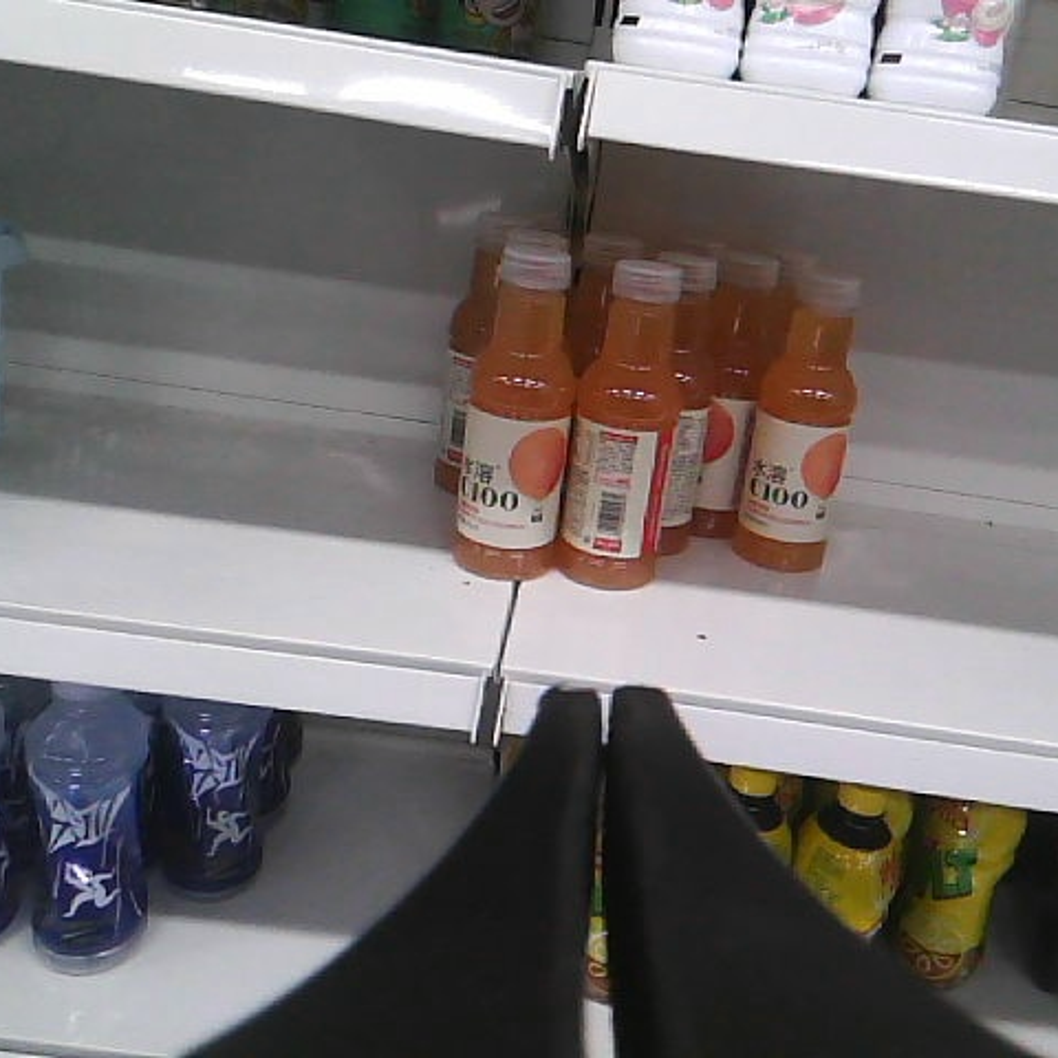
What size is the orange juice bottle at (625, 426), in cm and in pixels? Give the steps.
True span ≈ 19.8 cm
Opposite edges: (603, 588), (648, 262)
Apparent span = √((648 − 603)² + (588 − 262)²) = 329 px
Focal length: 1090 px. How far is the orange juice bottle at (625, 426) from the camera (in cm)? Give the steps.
Depth = focal length × true span ÷ apparent span = 1090 × 19.8 ÷ 329 = 65.6 cm
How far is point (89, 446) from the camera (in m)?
0.772
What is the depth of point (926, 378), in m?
0.859
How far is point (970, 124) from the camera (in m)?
0.454
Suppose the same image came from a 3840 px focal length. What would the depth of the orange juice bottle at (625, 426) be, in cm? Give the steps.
Depth = focal length × true span ÷ apparent span = 3840 × 19.8 ÷ 329 = 231.1 cm
